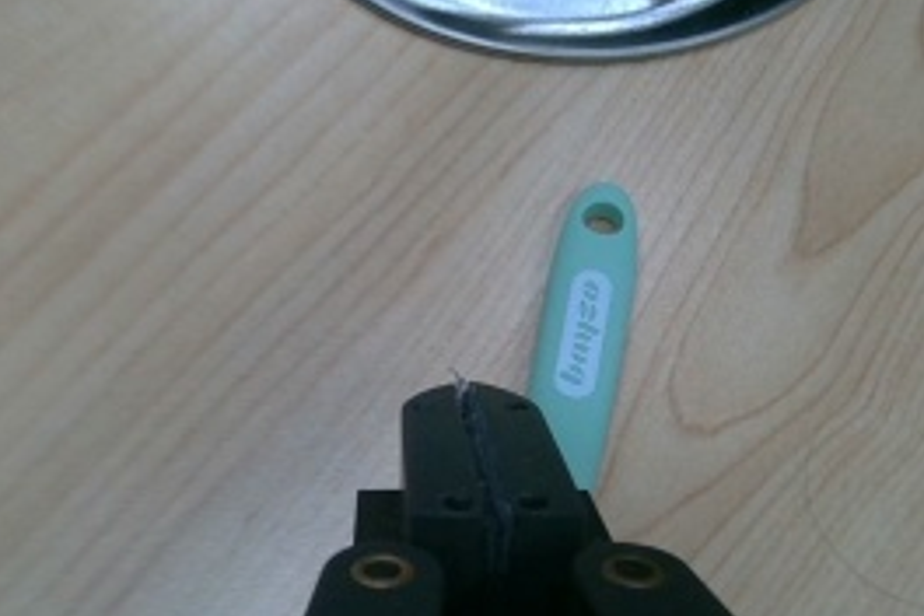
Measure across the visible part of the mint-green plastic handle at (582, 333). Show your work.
Actual size ≈ 1.5 cm
Edge pixels: (540, 326), (626, 341)
Size in the image = √((626 - 540)² + (341 - 326)²) = 87 px
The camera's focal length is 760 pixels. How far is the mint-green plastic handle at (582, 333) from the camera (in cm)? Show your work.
Distance = focal length × actual size / size in the image = 760 × 1.5 / 87 = 13.1 cm
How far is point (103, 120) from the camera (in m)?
0.163
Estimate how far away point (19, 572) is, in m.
0.131
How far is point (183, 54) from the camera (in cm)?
16.8
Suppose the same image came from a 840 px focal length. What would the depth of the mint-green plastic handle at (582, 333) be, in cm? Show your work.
Distance = focal length × actual size / size in the image = 840 × 1.5 / 87 = 14.5 cm
